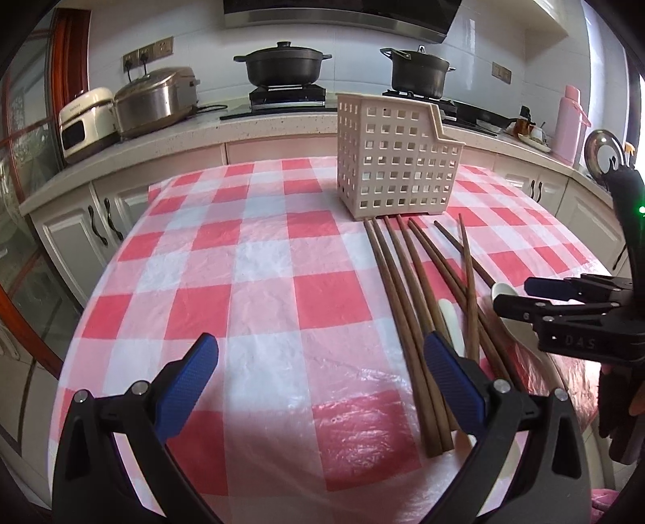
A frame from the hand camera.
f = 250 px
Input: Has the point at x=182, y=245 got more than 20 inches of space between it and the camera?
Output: No
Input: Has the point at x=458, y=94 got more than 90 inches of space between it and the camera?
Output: No
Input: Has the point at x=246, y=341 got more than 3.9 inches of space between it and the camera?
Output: Yes
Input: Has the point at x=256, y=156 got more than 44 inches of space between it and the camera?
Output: No
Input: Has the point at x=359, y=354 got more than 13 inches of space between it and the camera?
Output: No
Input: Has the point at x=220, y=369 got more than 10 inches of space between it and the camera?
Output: No
